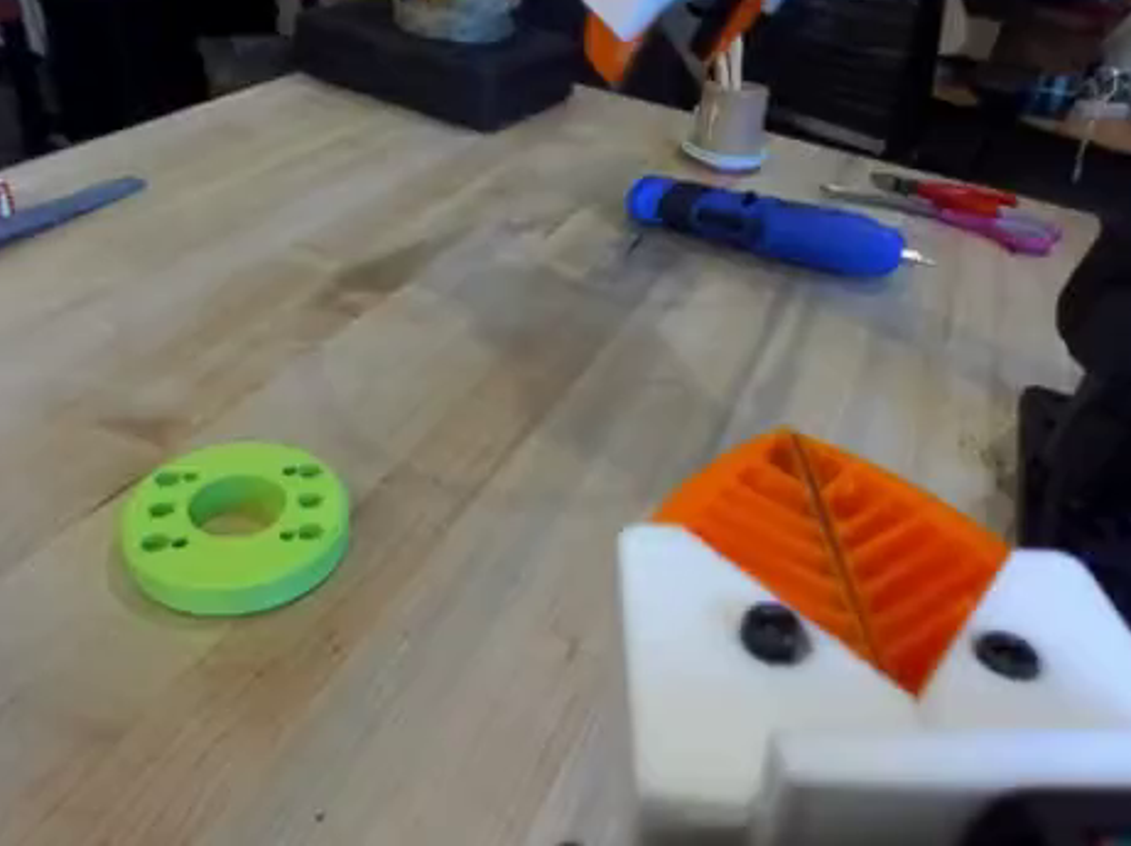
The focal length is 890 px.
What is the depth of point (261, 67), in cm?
218.6
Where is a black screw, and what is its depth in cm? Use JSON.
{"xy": [771, 626], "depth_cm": 11.3}
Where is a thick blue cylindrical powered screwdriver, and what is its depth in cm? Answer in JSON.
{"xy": [832, 241], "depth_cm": 64.0}
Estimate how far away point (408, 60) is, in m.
0.812
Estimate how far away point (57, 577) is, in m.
0.351
